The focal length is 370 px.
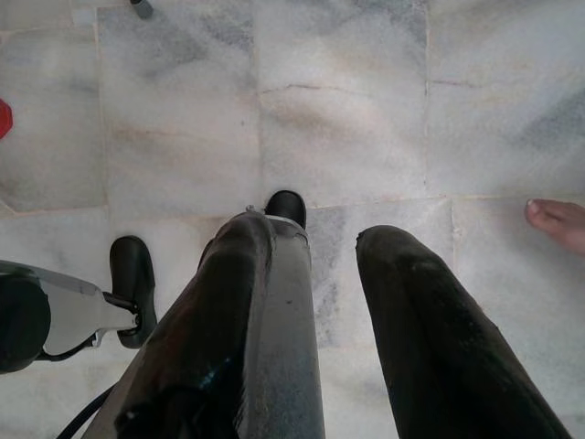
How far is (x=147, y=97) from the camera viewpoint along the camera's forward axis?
0.63 meters

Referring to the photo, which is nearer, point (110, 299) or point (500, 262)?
point (110, 299)

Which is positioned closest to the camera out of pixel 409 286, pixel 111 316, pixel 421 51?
pixel 409 286

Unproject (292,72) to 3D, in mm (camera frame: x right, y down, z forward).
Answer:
(3, -244, 619)

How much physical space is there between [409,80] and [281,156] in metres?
0.25

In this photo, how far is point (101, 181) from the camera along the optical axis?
65.1cm

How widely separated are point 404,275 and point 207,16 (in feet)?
2.20

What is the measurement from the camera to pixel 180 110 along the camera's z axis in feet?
2.08

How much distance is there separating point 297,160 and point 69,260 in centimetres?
45.0

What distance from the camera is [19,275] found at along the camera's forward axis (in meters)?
0.31

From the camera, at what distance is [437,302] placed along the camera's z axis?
63 mm

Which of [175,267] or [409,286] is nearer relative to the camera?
[409,286]

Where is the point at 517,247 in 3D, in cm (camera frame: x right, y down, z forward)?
(39.0, 5.1, 62.3)

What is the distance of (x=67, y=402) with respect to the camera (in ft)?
2.27

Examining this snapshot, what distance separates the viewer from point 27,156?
65.5 cm

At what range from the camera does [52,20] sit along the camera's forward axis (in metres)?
0.63

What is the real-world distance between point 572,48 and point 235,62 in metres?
0.56

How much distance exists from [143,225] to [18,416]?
1.476ft

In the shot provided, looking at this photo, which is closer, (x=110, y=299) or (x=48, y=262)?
(x=110, y=299)

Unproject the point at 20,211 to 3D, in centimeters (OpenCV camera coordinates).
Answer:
(-48.9, -1.1, 66.6)

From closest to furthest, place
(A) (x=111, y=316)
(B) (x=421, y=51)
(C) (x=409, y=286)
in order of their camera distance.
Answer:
(C) (x=409, y=286) < (A) (x=111, y=316) < (B) (x=421, y=51)

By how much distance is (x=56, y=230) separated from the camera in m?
0.67

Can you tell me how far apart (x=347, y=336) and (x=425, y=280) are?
0.62 meters
